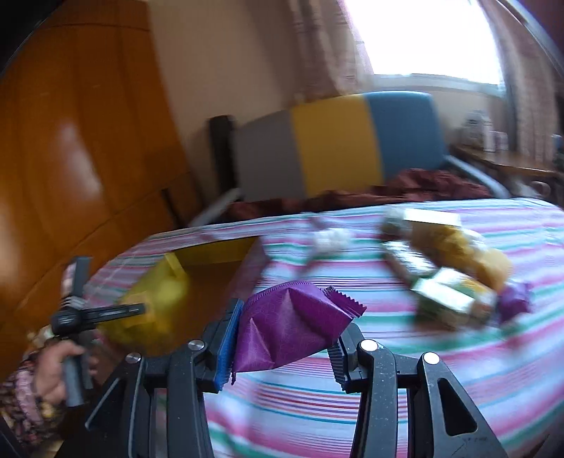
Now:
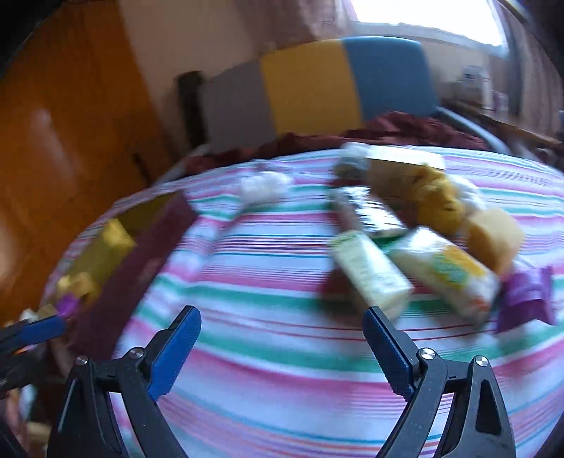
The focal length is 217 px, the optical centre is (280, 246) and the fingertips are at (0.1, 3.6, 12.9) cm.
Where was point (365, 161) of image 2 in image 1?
[403, 222]
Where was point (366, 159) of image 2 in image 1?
[404, 220]
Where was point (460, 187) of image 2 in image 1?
[470, 237]
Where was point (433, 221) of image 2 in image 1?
[452, 262]
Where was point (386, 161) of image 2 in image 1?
[418, 222]
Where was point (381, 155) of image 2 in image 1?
[414, 216]
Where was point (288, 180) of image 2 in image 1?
[348, 235]
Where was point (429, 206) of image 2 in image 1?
[449, 253]
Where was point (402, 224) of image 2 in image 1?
[433, 266]
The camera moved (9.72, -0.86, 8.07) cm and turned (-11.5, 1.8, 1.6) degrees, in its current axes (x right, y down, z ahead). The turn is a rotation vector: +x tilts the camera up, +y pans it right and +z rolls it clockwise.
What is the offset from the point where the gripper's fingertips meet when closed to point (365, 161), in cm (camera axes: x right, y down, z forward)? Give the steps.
Same point in image 1: (403, 222)
Lens distortion: too large to triangulate
Depth by eye ~ 23.4 cm
Right of the camera ~ 10.3 cm
Down from the camera ~ -10.3 cm
From the fingertips = (right, down, depth) - fingertips = (10.3, -10.3, 23.4) - (0.1, 3.6, 12.9) = (10.2, -13.9, 10.5) cm
Between the fingers? no
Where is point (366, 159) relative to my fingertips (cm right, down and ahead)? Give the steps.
Same point in image 1: (404, 220)
Lens distortion: too large to triangulate
Depth by eye ~ 22.9 cm
Right of the camera ~ 10.3 cm
Down from the camera ~ -10.5 cm
From the fingertips = (right, down, depth) - fingertips = (10.3, -10.5, 22.9) - (0.1, 3.6, 12.9) = (10.2, -14.1, 10.0) cm
Between the fingers? no
